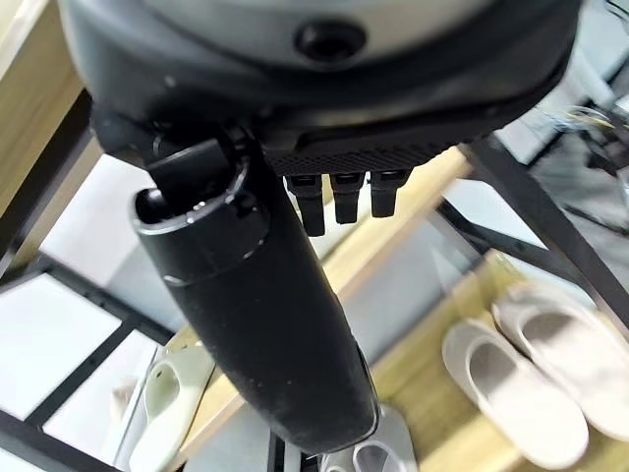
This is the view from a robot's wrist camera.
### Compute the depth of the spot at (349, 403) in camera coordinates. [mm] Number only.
87

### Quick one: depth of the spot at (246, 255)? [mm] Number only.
61

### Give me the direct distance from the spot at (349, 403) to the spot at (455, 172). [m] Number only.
0.256

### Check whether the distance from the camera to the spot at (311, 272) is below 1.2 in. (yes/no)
no

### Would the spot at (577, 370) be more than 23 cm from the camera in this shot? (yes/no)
yes

